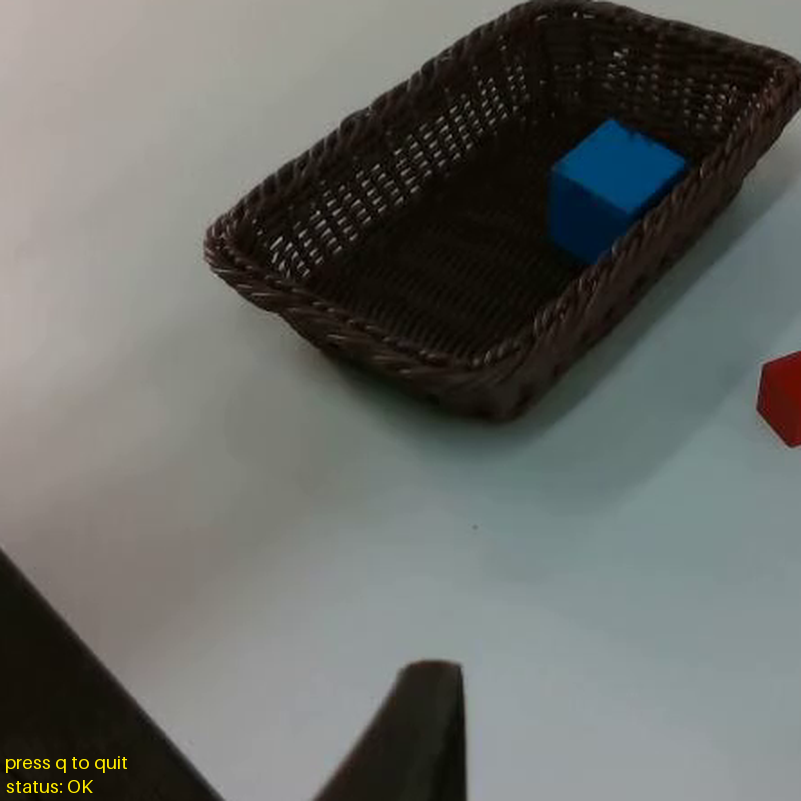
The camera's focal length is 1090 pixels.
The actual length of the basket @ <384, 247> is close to 28cm.
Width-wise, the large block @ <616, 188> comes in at 7cm.
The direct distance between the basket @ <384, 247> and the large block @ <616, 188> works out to 14cm.
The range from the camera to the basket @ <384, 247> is 60cm.
